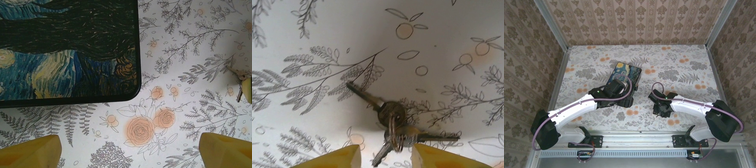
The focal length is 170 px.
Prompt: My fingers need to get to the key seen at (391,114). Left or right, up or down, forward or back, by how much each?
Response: Right: 0.3 centimeters / up: 1.5 centimeters / forward: 1.5 centimeters.

